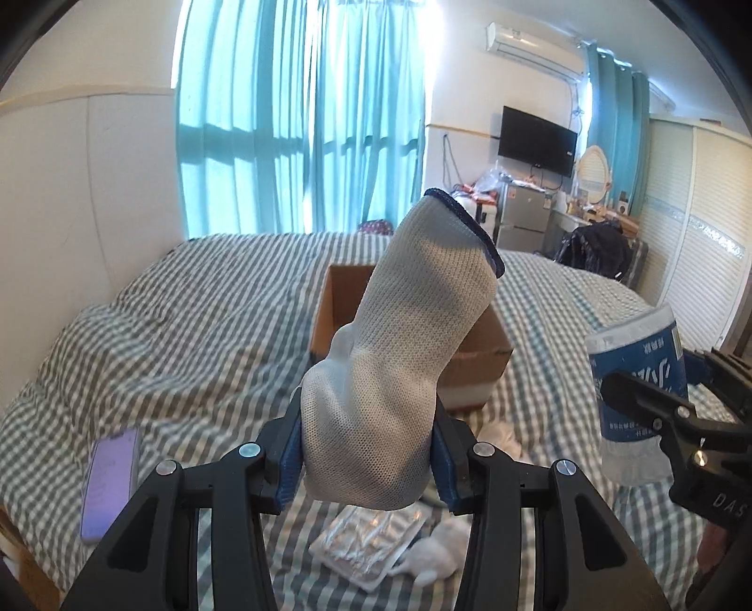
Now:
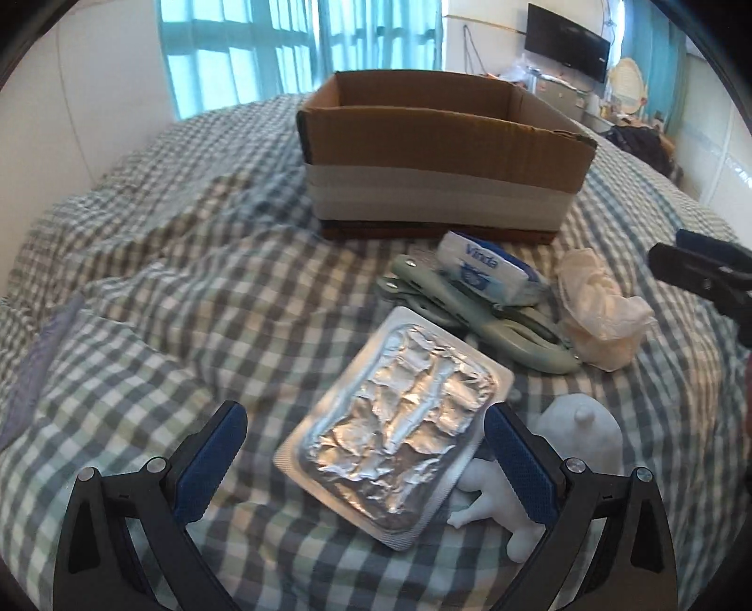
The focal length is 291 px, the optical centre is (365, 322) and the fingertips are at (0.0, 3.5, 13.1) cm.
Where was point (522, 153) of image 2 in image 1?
[454, 370]
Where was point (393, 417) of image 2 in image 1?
[365, 531]
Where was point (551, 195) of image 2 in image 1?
[478, 386]
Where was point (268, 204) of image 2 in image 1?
[284, 390]
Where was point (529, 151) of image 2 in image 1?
[460, 368]
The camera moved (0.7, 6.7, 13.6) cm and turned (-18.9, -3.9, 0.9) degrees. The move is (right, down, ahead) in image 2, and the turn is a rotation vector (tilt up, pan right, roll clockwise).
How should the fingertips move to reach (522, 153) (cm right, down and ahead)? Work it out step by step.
In image 1: (454, 370)
Lens distortion: too large to triangulate
Depth ~ 14.8 cm
Right of the camera ~ 10.5 cm
Down from the camera ~ -11.3 cm
From the fingertips = (right, down, depth) - fingertips = (10.5, -11.3, 14.8) - (0.0, 3.5, 13.1) = (10.5, -14.8, 1.7) cm
Would closing now pinch that exact spot? no
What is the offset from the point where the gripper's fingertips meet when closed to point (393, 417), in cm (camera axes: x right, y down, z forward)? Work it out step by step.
In image 1: (365, 531)
Lens distortion: too large to triangulate
Depth ~ 11.5 cm
Right of the camera ~ 1.2 cm
Down from the camera ~ 3.9 cm
From the fingertips = (right, down, depth) - fingertips = (1.2, 3.9, 11.5) - (0.0, 3.5, 13.1) = (1.2, 0.4, -1.6) cm
Would closing now pinch that exact spot? yes
